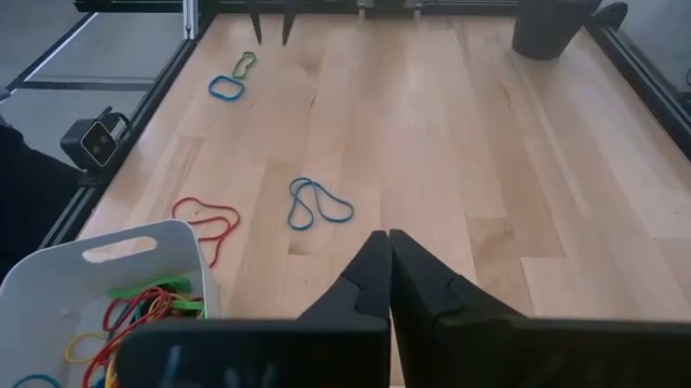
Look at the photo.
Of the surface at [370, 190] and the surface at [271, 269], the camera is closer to the surface at [271, 269].
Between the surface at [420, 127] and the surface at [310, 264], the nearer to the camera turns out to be the surface at [310, 264].
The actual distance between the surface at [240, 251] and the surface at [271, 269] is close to 4.1 centimetres.
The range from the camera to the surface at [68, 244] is 27.3 centimetres.
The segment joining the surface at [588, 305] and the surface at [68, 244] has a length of 45.2 centimetres.
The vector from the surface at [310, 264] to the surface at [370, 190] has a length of 11.6 centimetres.
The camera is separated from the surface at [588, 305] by 32.4 centimetres.
